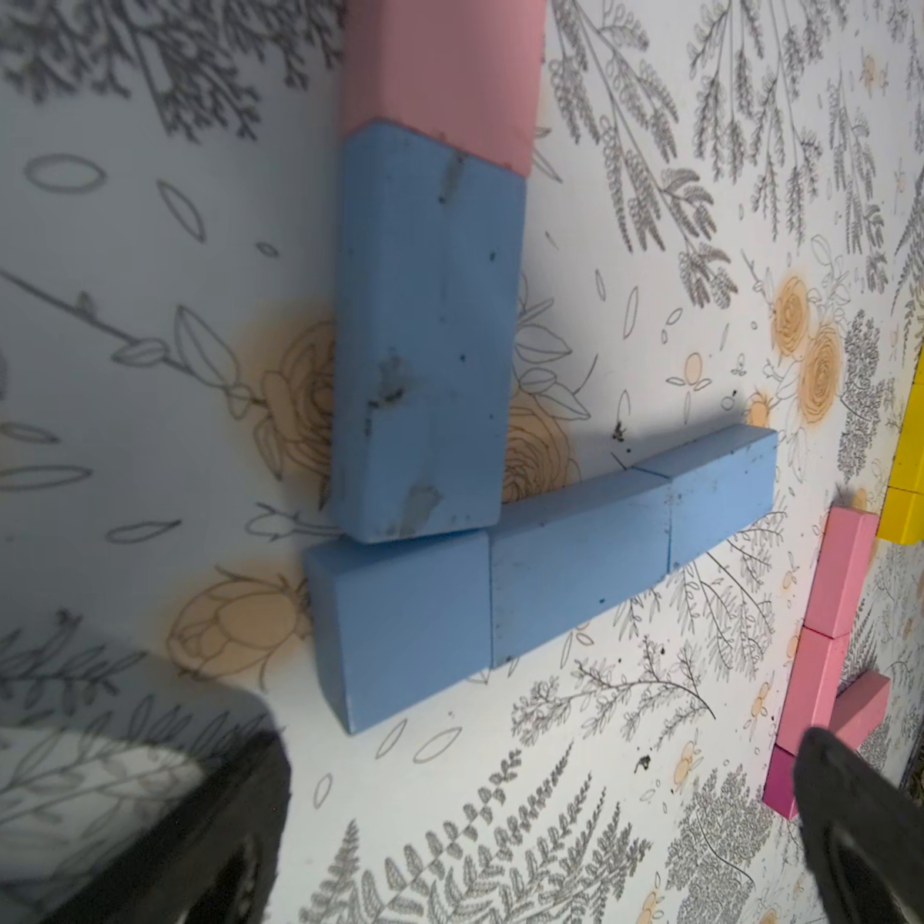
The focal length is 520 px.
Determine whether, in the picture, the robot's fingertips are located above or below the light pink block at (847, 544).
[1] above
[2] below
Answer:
2
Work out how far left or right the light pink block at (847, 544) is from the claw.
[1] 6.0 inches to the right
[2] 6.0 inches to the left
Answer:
1
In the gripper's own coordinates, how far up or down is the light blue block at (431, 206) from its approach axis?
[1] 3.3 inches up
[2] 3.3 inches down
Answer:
1
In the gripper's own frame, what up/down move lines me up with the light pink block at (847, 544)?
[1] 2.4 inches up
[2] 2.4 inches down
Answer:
2
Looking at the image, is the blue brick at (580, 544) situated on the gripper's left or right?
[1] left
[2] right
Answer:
2
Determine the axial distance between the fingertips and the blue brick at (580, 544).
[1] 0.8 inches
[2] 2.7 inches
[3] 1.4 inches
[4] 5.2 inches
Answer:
3
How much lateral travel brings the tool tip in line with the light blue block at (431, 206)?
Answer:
0.6 inches to the left.
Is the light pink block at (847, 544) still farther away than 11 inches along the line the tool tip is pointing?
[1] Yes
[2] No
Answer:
2
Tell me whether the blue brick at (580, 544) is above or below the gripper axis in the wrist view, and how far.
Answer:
0.7 inches up.
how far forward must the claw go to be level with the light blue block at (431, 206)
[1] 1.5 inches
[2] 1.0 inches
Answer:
2
